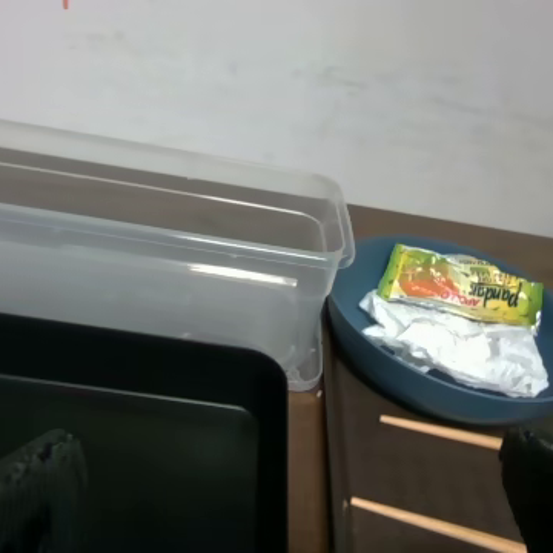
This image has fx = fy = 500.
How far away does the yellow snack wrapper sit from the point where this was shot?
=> about 17.3 inches
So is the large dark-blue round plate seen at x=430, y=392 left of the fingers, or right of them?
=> right
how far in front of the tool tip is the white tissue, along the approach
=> about 9.4 inches
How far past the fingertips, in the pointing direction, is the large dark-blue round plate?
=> about 7.0 inches
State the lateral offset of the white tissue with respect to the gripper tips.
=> right 5.8 inches
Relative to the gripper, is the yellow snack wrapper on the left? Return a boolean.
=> false
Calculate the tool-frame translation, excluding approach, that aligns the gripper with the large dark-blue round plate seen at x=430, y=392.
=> right 3.5 inches; down 5.1 inches
